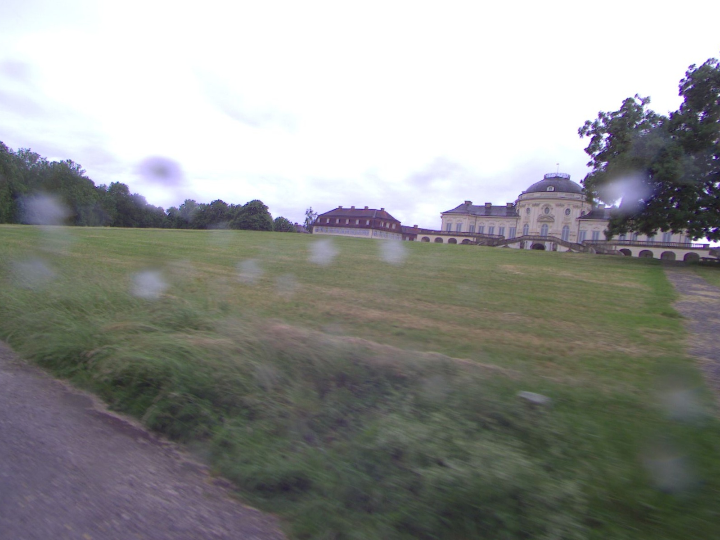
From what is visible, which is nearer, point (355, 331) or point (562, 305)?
point (355, 331)

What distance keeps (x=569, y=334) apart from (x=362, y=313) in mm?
3981

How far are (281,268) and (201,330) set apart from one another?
36.4 ft

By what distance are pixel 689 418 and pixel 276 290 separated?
9.10m

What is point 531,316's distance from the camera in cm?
1010

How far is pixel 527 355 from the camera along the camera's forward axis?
6663mm

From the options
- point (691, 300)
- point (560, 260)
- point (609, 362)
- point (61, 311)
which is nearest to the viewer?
point (61, 311)

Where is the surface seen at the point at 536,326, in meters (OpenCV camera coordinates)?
(3.53, 1.10, 8.98)

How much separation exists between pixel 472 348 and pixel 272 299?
15.6ft

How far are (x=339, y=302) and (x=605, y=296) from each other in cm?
884

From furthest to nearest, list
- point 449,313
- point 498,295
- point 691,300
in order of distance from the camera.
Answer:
point 691,300 > point 498,295 > point 449,313

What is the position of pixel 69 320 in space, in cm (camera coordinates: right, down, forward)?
(-408, 68, 611)

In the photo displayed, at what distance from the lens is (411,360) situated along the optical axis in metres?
4.97

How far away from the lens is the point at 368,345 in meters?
5.65

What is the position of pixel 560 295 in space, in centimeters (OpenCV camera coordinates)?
(610, 76, 1372)

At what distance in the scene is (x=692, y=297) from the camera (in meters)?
15.3

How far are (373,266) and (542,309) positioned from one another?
924 cm

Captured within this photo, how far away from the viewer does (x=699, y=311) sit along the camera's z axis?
12.4 m

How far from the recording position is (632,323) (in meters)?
10.1

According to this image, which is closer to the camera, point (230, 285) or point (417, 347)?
point (417, 347)

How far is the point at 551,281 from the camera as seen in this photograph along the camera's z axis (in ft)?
53.9

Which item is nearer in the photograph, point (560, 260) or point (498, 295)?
point (498, 295)

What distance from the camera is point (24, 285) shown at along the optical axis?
722 centimetres
